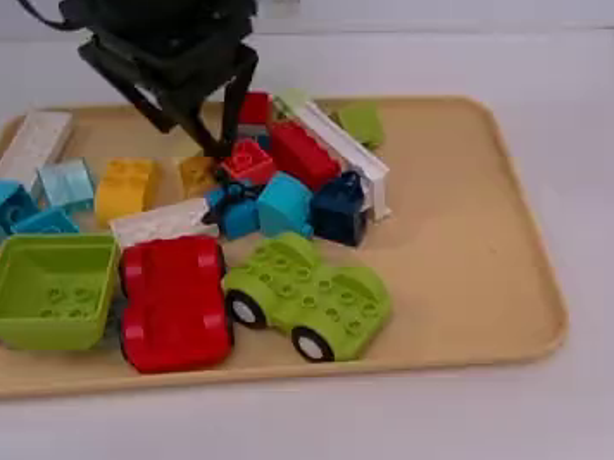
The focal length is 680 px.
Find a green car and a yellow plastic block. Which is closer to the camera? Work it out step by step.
Green car: pixel (332, 309), depth ≈ 39.5 cm
Yellow plastic block: pixel (128, 183), depth ≈ 45.9 cm
Comparison: 39.5 < 45.9
Answer: green car
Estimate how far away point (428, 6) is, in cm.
63.8
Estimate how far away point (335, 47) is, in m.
0.630
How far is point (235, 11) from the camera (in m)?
0.385
